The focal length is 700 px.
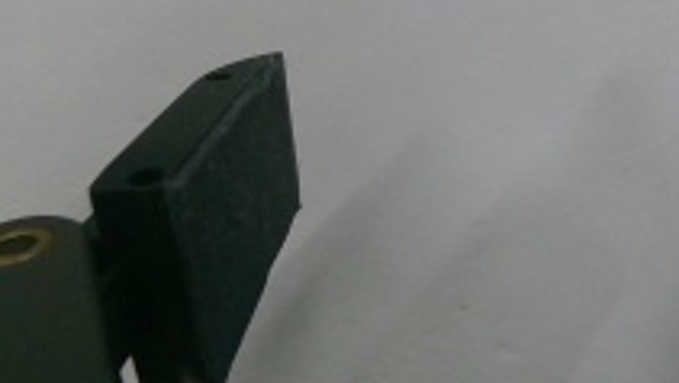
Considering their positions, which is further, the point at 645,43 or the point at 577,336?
the point at 645,43

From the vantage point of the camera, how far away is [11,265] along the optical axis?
0.246 feet

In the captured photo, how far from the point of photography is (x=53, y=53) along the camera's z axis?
148 millimetres

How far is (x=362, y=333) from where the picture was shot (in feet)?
0.387

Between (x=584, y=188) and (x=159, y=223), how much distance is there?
0.259ft

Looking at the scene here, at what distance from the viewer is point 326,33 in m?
0.143

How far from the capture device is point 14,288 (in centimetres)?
7.2

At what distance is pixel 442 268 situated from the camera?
12.0 centimetres

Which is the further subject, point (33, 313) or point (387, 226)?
point (387, 226)

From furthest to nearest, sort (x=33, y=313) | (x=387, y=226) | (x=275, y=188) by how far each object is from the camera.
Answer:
(x=387, y=226)
(x=275, y=188)
(x=33, y=313)

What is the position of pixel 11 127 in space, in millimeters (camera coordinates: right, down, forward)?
(-60, -13, 142)

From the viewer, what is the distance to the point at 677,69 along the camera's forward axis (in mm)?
131

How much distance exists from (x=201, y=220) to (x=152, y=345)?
1.4cm

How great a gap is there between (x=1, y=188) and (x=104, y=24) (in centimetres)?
3.8

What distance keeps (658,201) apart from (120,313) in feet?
0.298

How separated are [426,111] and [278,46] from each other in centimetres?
3.3

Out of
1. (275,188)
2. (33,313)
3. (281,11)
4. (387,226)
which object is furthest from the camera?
(281,11)

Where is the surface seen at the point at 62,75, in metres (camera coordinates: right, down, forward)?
(-0.053, -0.023, 0.145)

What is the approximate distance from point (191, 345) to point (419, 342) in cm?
4.7

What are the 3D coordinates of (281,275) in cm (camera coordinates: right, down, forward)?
(-0.9, 1.4, 12.4)

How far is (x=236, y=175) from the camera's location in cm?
8.7

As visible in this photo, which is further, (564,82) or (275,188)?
(564,82)

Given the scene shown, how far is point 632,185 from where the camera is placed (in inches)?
4.80
